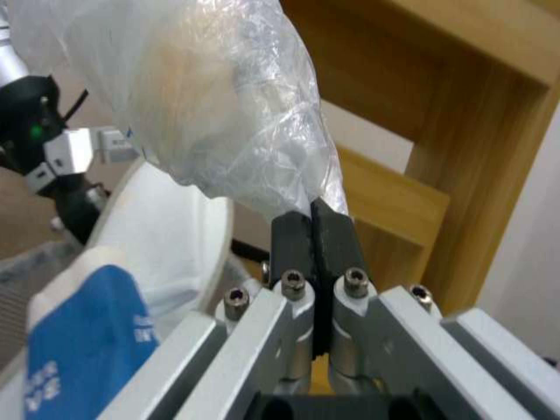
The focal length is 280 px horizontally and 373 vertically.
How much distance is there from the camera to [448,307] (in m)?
0.634

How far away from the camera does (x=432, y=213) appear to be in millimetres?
607

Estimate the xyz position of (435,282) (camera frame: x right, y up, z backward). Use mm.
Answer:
(367, -129, -668)

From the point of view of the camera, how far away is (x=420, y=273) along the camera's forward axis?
634 mm

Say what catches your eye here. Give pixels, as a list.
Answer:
- wad (192,100)

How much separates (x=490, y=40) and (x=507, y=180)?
0.768ft

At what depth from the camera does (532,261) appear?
1.466m

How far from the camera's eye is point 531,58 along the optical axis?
51.5cm

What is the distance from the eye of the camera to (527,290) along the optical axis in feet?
4.933

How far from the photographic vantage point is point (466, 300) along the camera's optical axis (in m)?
0.616

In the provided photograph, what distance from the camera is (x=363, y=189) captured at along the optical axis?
0.569 metres

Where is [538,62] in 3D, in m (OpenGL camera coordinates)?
(0.477, 0.205, -0.520)
